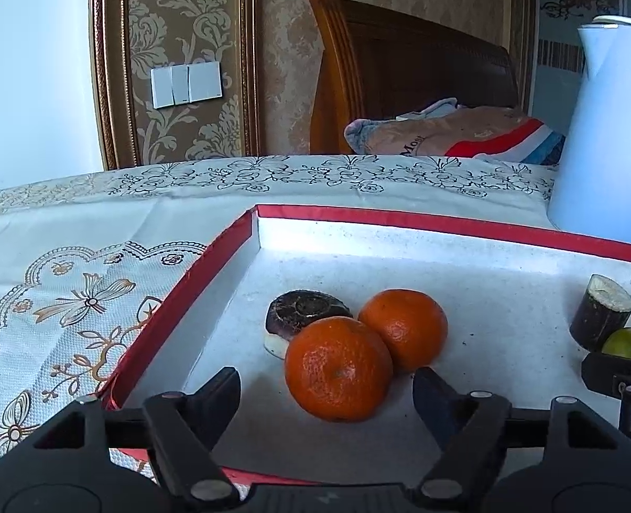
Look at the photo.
whats closer to the camera the floral tablecloth near (43, 272) or the spot at (615, 499) The spot at (615, 499)
Along the viewing direction, how far away is the spot at (185, 220)? Roughly is fine. ~14 in
Which sits further from the lens, the spot at (29, 415) or the spot at (537, 184)? The spot at (537, 184)
which one closer to camera, the spot at (221, 354) or the spot at (413, 418)? The spot at (413, 418)
